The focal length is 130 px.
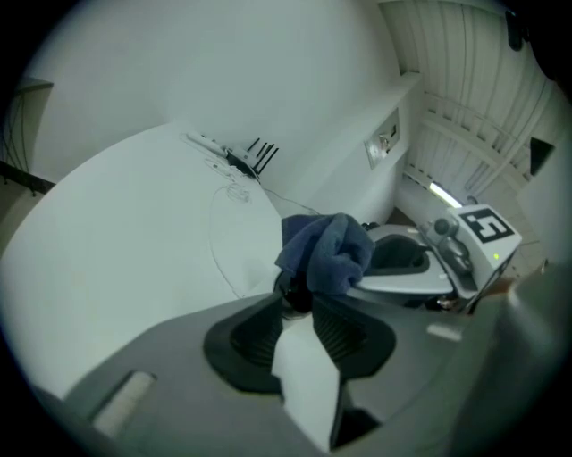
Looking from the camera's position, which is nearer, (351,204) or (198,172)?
(198,172)

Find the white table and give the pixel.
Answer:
(133,251)

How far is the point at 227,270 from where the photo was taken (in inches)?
7.92

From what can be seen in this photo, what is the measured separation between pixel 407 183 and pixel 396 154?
1.823 m

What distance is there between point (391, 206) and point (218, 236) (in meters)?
4.093

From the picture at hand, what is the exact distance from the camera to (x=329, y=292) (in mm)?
83

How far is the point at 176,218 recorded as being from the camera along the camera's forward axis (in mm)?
193

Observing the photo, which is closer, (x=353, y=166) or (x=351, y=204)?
(x=353, y=166)

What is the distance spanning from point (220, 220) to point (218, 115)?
751mm

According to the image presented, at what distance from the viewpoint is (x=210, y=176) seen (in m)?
0.394

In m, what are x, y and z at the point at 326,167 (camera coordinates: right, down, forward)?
(0.300, -0.503, 1.056)

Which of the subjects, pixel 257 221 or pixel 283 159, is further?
pixel 283 159

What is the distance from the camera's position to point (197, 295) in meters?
0.138

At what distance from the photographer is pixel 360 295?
89mm

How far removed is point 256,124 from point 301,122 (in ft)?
1.104

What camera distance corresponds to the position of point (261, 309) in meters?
0.078

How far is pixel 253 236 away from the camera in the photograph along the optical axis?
32.8cm

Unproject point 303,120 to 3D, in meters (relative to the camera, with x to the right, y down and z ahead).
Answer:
(0.091, -0.777, 0.831)
